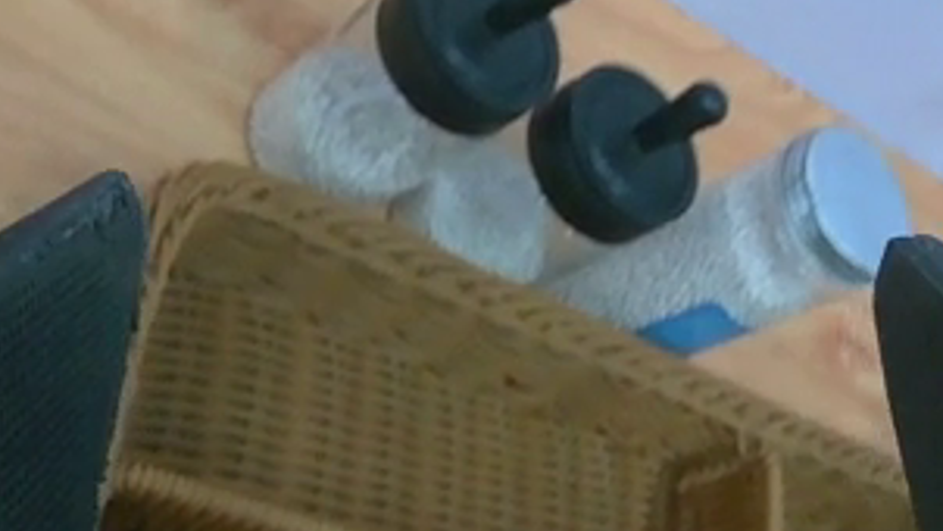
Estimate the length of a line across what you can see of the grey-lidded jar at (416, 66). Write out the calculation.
Physical size ≈ 5.8 cm
Opposite edges: (367, 3), (474, 141)
Apparent size = √((474 - 367)² + (141 - 3)²) = 175 px
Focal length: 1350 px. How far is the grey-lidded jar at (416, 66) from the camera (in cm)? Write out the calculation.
Distance from the camera = focal length · physical size / apparent size = 1350 · 5.8 / 175 = 44.7 cm
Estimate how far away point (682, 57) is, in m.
0.700
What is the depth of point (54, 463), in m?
0.113
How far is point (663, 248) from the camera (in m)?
0.506
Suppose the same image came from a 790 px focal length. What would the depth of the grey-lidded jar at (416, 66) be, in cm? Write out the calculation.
Distance from the camera = focal length · physical size / apparent size = 790 · 5.8 / 175 = 26.2 cm
